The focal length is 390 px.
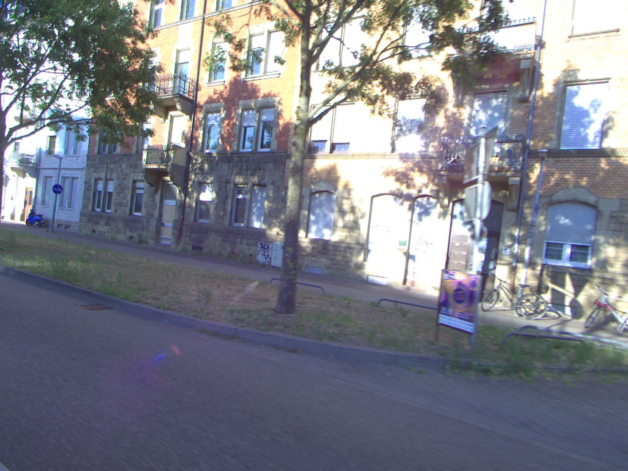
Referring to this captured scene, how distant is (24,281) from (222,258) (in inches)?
409

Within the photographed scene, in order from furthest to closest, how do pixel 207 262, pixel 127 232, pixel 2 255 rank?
pixel 127 232
pixel 207 262
pixel 2 255

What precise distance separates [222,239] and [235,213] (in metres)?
1.42

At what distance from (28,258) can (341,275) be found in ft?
34.5

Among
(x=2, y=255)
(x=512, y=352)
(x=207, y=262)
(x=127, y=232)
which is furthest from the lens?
(x=127, y=232)

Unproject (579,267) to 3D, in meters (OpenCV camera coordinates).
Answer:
(8.22, 0.95, 12.37)

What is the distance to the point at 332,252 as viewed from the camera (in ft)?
52.4

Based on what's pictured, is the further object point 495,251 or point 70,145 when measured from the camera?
point 70,145

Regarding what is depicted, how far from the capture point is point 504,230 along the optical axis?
13.2m

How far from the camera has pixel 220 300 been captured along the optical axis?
25.5 feet

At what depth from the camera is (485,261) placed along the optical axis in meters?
13.5

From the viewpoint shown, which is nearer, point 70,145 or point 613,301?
point 613,301

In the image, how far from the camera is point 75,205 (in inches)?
989

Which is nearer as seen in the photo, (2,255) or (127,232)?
(2,255)

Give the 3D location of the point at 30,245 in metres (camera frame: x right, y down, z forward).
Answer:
(-10.95, 0.35, 14.49)

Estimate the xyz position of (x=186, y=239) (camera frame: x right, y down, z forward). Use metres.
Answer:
(-6.68, 0.19, 19.99)

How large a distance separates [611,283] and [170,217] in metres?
19.2

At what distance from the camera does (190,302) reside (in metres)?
7.25

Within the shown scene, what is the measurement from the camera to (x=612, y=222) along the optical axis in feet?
38.9

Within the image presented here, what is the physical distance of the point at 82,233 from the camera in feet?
79.7

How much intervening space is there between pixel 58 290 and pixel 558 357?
9.31m

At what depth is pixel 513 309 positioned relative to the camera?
11237 millimetres

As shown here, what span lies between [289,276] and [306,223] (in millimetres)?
10044
